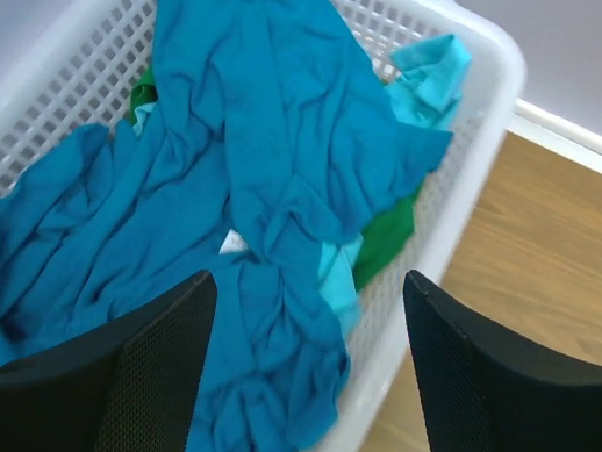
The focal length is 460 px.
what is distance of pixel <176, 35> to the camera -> around 313 mm
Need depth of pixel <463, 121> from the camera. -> around 294 mm
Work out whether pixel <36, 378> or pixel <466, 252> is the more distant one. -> pixel <466, 252>
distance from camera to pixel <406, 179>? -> around 299 mm
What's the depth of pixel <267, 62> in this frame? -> around 303 mm
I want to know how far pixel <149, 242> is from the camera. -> around 294 mm
